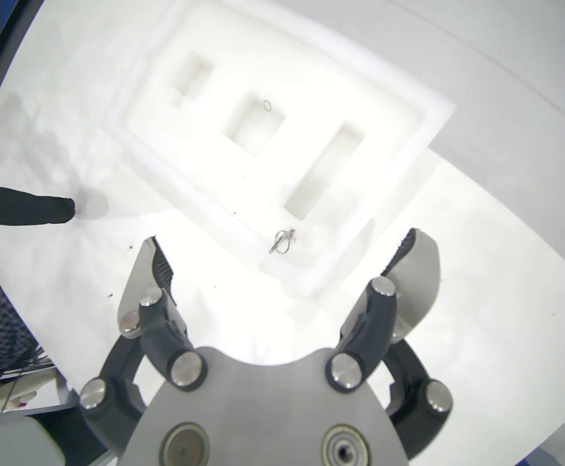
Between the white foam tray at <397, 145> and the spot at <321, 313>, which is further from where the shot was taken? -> the spot at <321, 313>
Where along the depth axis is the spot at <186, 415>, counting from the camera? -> ~0.049 m
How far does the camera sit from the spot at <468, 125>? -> ~0.197 m
